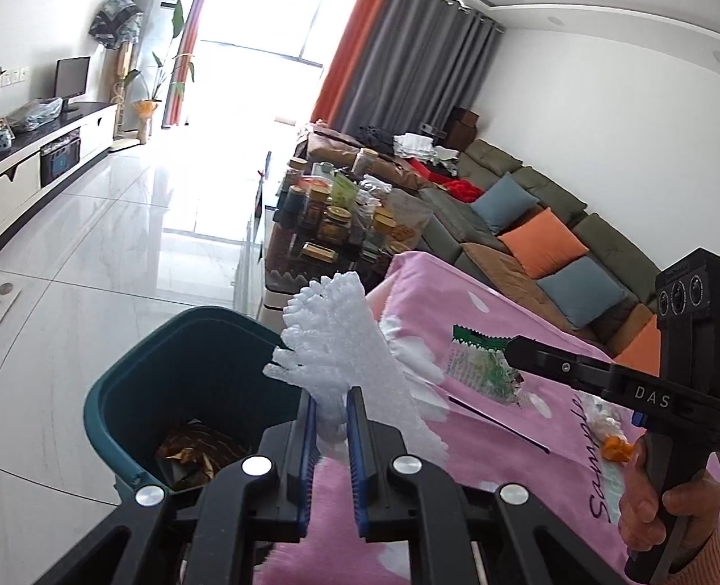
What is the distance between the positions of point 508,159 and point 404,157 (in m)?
0.897

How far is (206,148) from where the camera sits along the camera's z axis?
9.139ft

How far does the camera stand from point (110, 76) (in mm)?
1894

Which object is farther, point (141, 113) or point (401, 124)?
point (401, 124)

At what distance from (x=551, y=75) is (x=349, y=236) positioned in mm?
2806

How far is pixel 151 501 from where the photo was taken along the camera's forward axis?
0.056 meters

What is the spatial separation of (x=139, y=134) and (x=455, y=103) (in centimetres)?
321.9

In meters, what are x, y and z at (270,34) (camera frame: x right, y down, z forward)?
(-0.886, -2.812, 2.930)

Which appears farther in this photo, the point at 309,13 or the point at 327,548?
the point at 309,13

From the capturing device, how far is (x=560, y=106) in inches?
89.31

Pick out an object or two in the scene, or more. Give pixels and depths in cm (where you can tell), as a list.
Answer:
- pink flowered cloth (485, 471): 23.0 cm
- wrapper (480, 363): 19.9 cm
- orange scrap (619, 448)
- teal bin (139, 392): 26.2 cm
- jar-laden coffee table (338, 216): 109.1 cm
- thin black stick (497, 422): 27.6 cm

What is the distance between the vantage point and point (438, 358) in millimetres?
318

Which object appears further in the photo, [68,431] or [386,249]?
[386,249]

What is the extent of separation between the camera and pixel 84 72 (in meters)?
1.501

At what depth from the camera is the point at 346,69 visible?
3006 millimetres

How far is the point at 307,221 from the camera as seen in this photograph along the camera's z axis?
1.120 meters

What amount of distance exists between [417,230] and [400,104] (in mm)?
2801

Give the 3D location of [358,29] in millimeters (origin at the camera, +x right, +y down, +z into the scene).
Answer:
(45, -2623, 2766)
